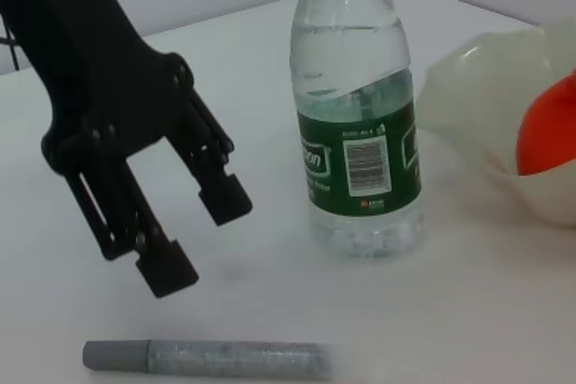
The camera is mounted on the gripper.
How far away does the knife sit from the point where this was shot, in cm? 40.0 centimetres
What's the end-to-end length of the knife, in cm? 11.4 centimetres
